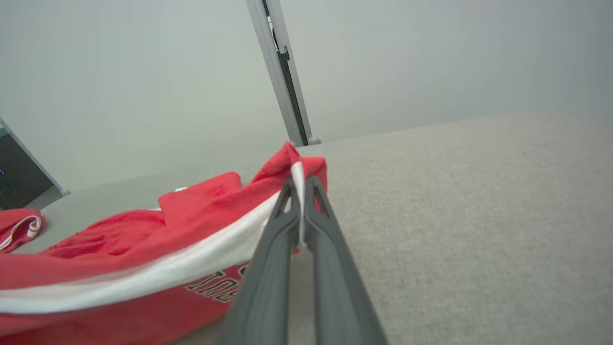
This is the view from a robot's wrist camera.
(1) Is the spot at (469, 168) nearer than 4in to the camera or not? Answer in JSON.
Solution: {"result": false}
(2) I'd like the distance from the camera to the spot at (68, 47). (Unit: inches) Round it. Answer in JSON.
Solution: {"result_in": 25}
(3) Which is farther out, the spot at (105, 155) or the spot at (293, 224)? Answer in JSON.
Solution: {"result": "spot at (105, 155)"}
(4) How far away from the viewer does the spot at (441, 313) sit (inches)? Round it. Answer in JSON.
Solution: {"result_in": 6}
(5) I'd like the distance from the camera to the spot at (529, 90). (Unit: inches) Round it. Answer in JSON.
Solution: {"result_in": 23}
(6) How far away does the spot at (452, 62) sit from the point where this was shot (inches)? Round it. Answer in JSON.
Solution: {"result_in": 22}
